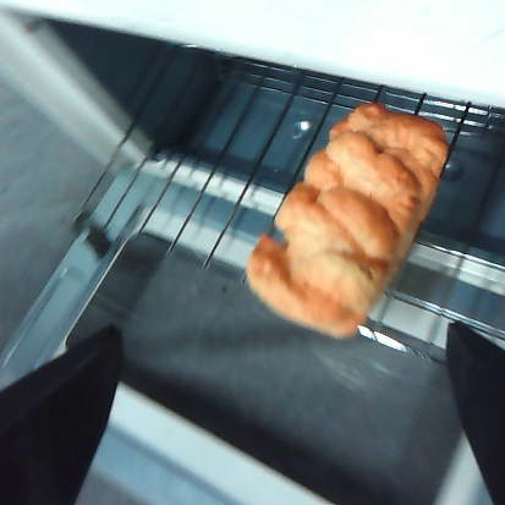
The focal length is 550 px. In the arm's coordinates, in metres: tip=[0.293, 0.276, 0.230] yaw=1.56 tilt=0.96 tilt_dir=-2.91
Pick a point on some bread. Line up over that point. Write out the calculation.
Bread: at (349, 223)
Where the gripper would land: (406, 462)
Offset right in the picture ≈ 0.003 m
Offset up in the picture ≈ 0.068 m
Picture right, in the arm's axes = (cos(yaw), sin(yaw)) = (cos(1.56), sin(1.56)) = (0.011, 1.000)
Picture up, in the arm's axes = (-sin(yaw), cos(yaw)) = (-1.000, 0.011)
Move = offset right × picture right + offset up × picture up = 0.003 × (0.011, 1.000) + 0.068 × (-1.000, 0.011) = (-0.068, 0.004) m
Target = tip + move = (0.293, 0.276) + (-0.068, 0.004) = (0.225, 0.280) m
Distance to move = √((-0.068)² + 0.004²) = 0.068 m
Lined up before moving (within 0.02 m)? 0.068 ≥ 0.02, so no
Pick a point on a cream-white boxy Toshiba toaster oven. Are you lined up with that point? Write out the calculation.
Cream-white boxy Toshiba toaster oven: at (131, 45)
Where the gripper would land: (406, 462)
Offset right in the picture ≈ -0.121 m
Offset up in the picture ≈ 0.215 m
Picture right, in the arm's axes = (cos(yaw), sin(yaw)) = (cos(1.56), sin(1.56)) = (0.011, 1.000)
Picture up, in the arm's axes = (-sin(yaw), cos(yaw)) = (-1.000, 0.011)
Move = offset right × picture right + offset up × picture up = -0.121 × (0.011, 1.000) + 0.215 × (-1.000, 0.011) = (-0.216, -0.119) m
Target = tip + move = (0.293, 0.276) + (-0.216, -0.119) = (0.077, 0.157) m
Distance to move = √((-0.216)² + (-0.119)²) = 0.247 m
Lined up (within 0.02 m)? 0.247 ≥ 0.02, so no
